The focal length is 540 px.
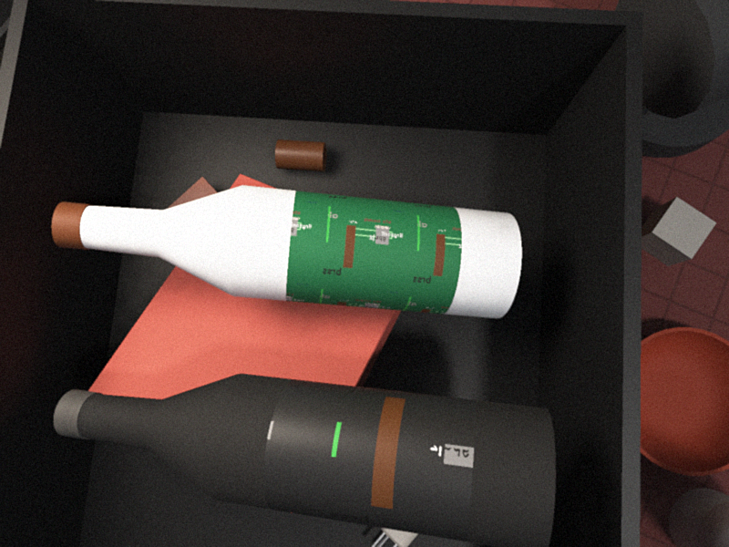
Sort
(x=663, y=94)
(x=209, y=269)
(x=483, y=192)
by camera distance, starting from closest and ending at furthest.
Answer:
(x=209, y=269)
(x=663, y=94)
(x=483, y=192)

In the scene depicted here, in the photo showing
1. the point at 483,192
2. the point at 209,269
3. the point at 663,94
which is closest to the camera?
the point at 209,269

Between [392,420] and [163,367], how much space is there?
0.196 m

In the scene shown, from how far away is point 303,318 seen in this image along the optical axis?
40.3 cm

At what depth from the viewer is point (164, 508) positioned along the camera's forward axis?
0.459 m

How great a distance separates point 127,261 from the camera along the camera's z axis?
1.615ft

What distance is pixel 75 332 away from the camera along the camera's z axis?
42.8cm

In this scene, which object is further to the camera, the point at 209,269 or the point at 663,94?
the point at 663,94

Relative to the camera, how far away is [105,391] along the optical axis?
393 mm

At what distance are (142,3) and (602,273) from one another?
34.1 cm

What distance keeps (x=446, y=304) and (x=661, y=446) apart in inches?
9.49

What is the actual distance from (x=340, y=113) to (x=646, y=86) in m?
0.251

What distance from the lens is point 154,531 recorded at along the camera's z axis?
17.96 inches

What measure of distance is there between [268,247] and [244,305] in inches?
3.75

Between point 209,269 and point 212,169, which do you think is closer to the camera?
point 209,269

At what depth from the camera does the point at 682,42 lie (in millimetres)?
367

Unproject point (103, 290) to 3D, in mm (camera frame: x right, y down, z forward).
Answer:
(-227, 15, 465)

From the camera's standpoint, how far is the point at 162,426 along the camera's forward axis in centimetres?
31.9

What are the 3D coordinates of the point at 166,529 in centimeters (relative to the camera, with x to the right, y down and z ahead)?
(-16.9, 21.8, 45.6)

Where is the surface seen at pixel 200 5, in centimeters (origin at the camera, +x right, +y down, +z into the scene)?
(-10.5, -17.2, 34.3)

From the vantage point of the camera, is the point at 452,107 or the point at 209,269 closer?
the point at 209,269

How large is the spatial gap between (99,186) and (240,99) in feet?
0.458

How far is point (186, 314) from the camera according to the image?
0.413 metres
